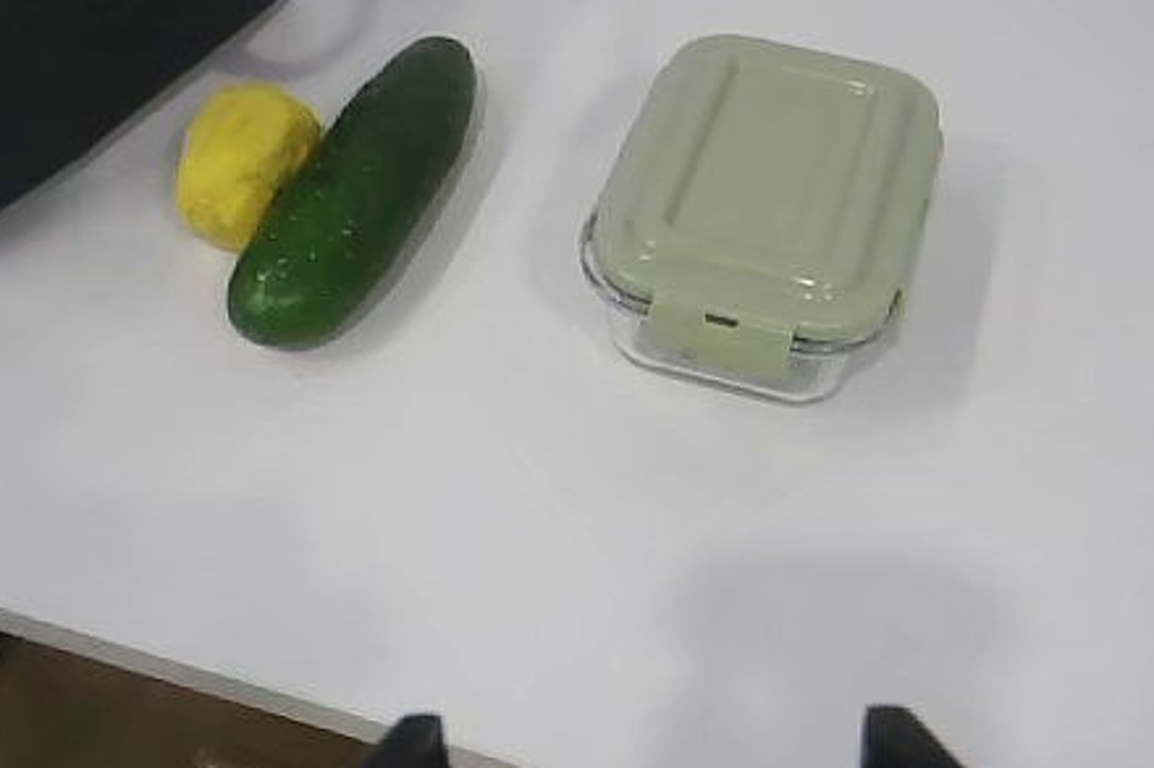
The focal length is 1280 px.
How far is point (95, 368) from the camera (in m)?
0.451
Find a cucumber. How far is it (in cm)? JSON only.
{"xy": [352, 190], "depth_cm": 45.3}
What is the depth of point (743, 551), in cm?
43.1
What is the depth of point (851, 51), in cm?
58.4
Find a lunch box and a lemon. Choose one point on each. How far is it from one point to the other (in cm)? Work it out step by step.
Lunch box: pixel (769, 208), depth ≈ 43.5 cm
Lemon: pixel (245, 163), depth ≈ 45.6 cm
Offset across the image ≈ 18.4 cm
Depth offset = 45.6 - 43.5 = 2.1 cm
Distance = √(offset across the image² + depth offset²) = √(18.4² + 2.1²) = 18.5 cm
